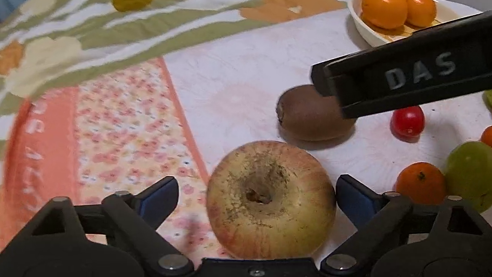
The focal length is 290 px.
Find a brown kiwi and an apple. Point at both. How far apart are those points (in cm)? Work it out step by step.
Brown kiwi: at (309, 116), depth ≈ 20.8 cm
Apple: at (271, 199), depth ≈ 13.1 cm
Gap across the image ≈ 5.0 cm
Depth gap = 20.8 − 13.1 = 7.7 cm
Total distance = √(gap across the image² + depth gap²) = √(5.0² + 7.7²) = 9.2 cm
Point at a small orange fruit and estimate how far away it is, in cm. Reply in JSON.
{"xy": [383, 5], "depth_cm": 30.5}
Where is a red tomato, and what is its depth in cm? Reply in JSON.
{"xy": [407, 124], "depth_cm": 21.6}
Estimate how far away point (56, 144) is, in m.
0.222
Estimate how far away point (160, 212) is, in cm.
12.1
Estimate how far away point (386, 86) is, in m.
0.100
